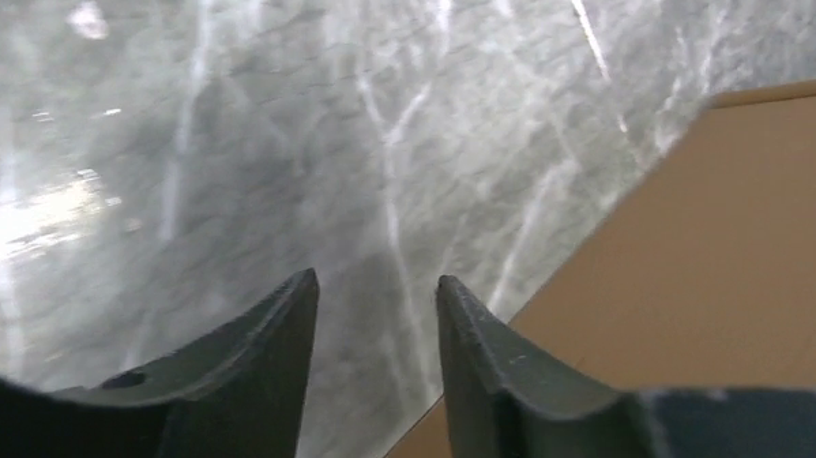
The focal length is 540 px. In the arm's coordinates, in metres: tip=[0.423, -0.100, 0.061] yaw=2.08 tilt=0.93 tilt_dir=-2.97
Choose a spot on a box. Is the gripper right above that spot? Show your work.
Box: at (685, 288)
Where the gripper would land: (328, 267)
Offset right in the image ≈ 0.110 m
Offset up in the image ≈ -0.004 m
Image right, in the arm's axes = (cos(yaw), sin(yaw)) = (cos(2.08), sin(2.08)) = (-0.487, 0.873)
Image up, in the arm's axes = (-sin(yaw), cos(yaw)) = (-0.873, -0.487)
Move = offset right × image right + offset up × image up = 0.110 × (-0.487, 0.873) + (-0.004) × (-0.873, -0.487) = (-0.050, 0.098) m
New position = tip + move = (0.423, -0.100) + (-0.050, 0.098) = (0.373, -0.002) m
Distance to move = √((-0.050)² + 0.098²) = 0.110 m
Lined up (within 0.02 m)? 0.110 ≥ 0.02, so no
